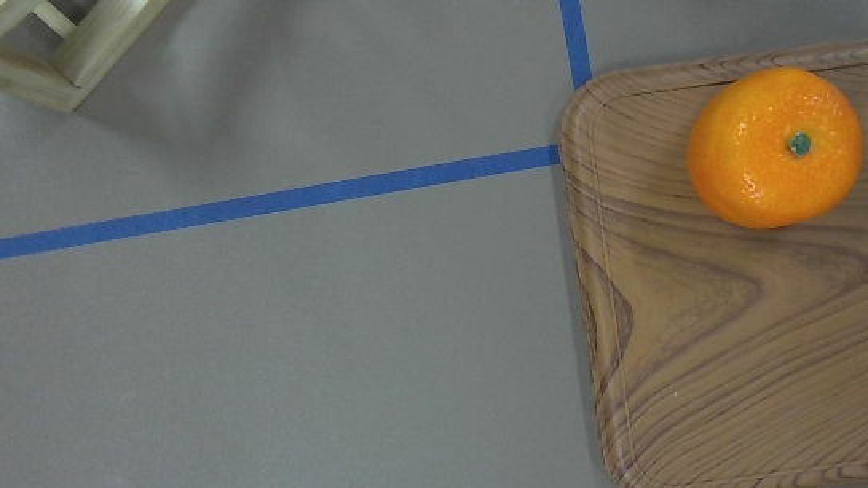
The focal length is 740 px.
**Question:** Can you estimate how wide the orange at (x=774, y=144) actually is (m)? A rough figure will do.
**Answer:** 0.07 m or so.

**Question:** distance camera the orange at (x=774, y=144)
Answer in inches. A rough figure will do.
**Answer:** It's 12 in away.

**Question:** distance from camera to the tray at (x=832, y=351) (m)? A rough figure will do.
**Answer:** Somewhere near 0.36 m.

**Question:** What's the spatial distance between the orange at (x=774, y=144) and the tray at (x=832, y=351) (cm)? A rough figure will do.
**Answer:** My estimate is 12 cm.

